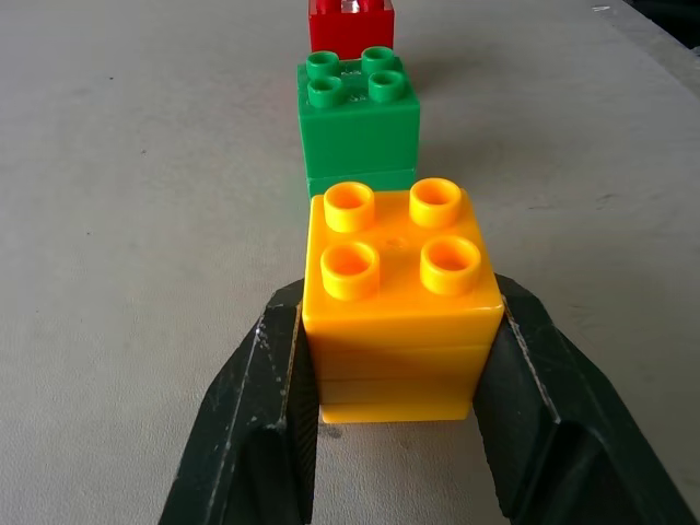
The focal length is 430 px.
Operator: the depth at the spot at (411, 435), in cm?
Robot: 8.0 centimetres, roughly.
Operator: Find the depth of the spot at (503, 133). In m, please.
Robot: I'd estimate 0.157 metres.
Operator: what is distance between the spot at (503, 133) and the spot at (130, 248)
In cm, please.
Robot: Straight line: 13.1 centimetres.
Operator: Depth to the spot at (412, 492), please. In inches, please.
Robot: That's 3.1 inches.
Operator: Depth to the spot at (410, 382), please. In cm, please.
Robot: Roughly 8.2 centimetres from the viewpoint.
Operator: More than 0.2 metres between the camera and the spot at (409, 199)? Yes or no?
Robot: No
